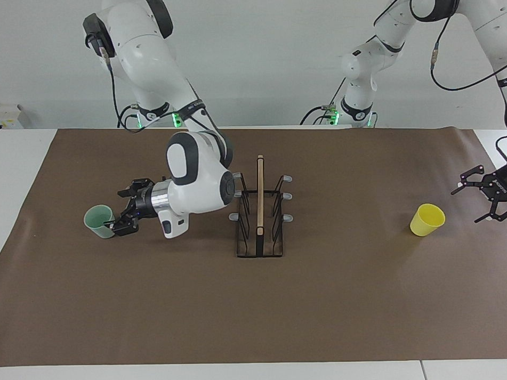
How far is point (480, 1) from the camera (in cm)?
76.3
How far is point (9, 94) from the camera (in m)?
1.787
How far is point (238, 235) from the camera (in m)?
0.981
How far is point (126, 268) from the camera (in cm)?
91.5
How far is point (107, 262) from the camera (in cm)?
92.3
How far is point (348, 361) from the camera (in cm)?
78.8
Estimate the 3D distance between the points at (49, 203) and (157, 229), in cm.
35.8
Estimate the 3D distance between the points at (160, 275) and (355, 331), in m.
0.538
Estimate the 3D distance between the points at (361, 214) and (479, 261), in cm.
35.0
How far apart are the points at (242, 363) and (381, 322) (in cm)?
36.8
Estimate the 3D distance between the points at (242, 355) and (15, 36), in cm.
175.4
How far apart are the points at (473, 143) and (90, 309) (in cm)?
138.3
